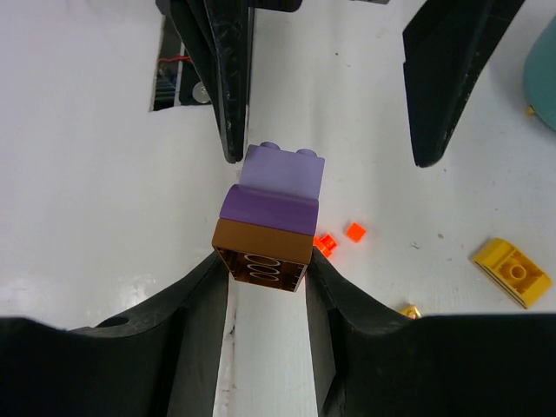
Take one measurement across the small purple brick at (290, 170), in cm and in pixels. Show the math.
True span ≈ 3.1 cm
Edges: (244, 162), (321, 176)
Span in the image = √((321 - 244)² + (176 - 162)²) = 78 px
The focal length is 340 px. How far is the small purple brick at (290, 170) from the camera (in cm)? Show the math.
Distance = focal length · true span / span in the image = 340 · 3.1 / 78 = 13.5 cm
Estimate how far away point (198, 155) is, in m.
0.404
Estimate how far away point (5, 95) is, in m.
0.472
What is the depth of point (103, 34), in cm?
47.2
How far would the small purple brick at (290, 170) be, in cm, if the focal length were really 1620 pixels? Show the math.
Distance = focal length · true span / span in the image = 1620 · 3.1 / 78 = 64.4 cm
